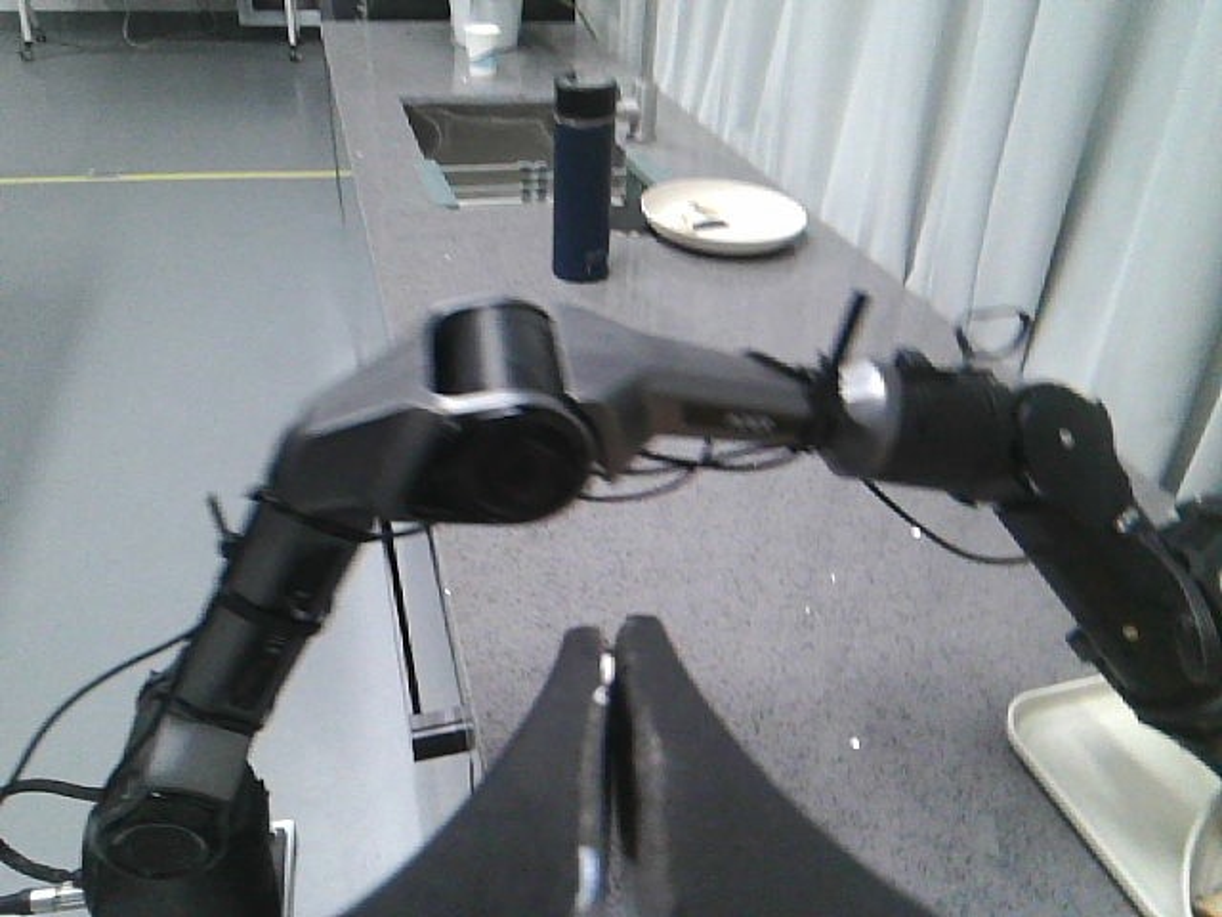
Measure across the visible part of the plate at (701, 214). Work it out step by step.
Actual size ≈ 21.2 cm
Opposite edges: (643, 210), (806, 223)
Size in pixels = √((806 - 643)² + (223 - 210)²) = 164 px
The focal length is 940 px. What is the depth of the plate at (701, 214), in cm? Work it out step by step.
Distance from the camera = focal length × actual size / size in pixels = 940 × 21.2 / 164 = 121.5 cm
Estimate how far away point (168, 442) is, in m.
2.275
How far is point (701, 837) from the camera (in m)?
0.069
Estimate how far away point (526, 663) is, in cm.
60.6
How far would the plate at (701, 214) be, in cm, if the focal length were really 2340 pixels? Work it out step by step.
Distance from the camera = focal length × actual size / size in pixels = 2340 × 21.2 / 164 = 302.5 cm
